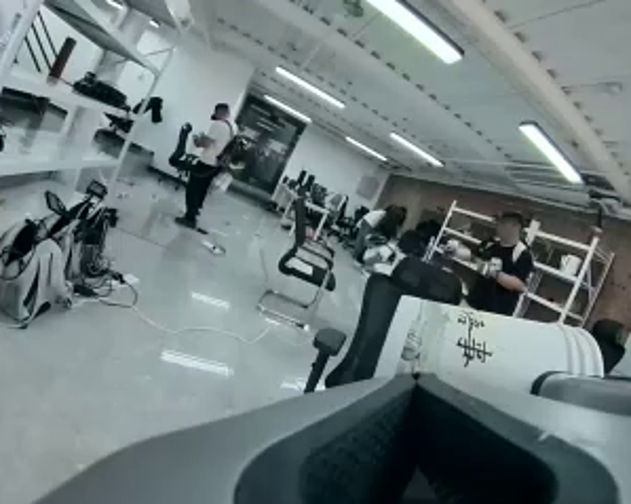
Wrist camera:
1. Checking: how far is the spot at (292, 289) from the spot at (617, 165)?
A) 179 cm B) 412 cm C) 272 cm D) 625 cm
B)
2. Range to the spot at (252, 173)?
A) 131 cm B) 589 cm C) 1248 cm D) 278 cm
B)
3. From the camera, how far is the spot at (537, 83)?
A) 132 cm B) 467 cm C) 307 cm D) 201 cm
D)
